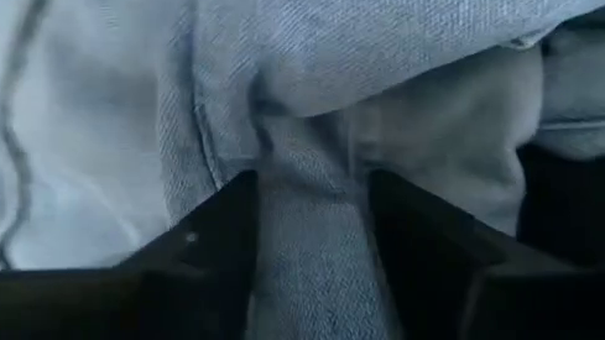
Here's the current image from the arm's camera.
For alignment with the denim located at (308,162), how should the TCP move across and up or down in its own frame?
left 0.005 m, up 0.008 m
